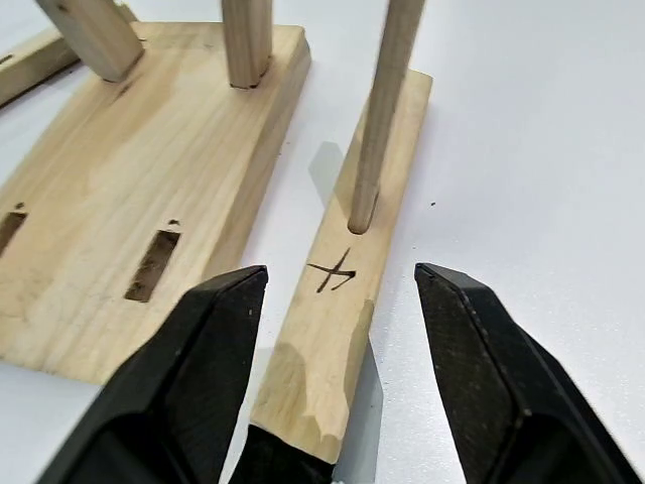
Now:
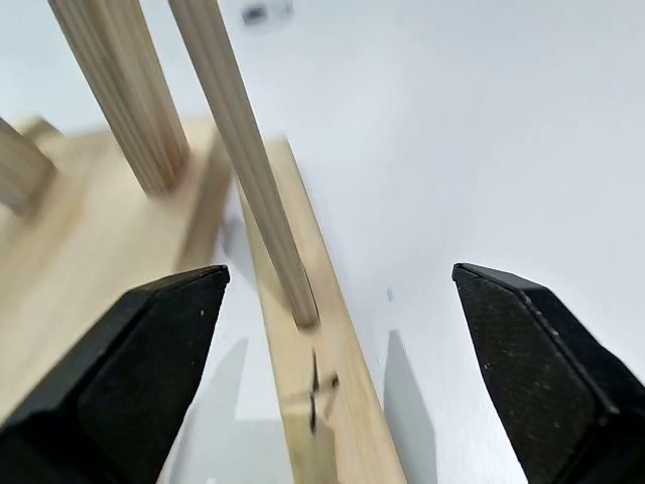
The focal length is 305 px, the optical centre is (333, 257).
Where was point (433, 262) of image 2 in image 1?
[474, 193]
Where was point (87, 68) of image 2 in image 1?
out of view
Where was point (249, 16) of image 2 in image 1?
out of view
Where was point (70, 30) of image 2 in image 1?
out of view
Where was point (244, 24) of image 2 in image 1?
out of view
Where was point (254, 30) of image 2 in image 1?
out of view
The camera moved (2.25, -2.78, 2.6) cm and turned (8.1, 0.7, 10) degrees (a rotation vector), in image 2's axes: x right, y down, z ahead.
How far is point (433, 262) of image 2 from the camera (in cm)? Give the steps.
Same point in image 1: (474, 193)
Lens distortion: small
Corrected for the turn = (474, 193) rotated by (-8.1, -0.7, -10) degrees = (457, 215)
Shift in y = 215 - 262 = -47 px
Pixels from centre = 215 - 257 = -42 px
Depth = (focal length · move down - pixels from centre · move ahead) / shift = (305 · (-2.78) - (-42) · 2.6) / (-47) = (-847.9 - (-109.2)) / (-47) = -738.7 / (-47) = 15.7 cm
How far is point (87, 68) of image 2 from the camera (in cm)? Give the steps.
Same point in image 1: out of view, so can't triangulate
Depth ≈ 13.1 cm
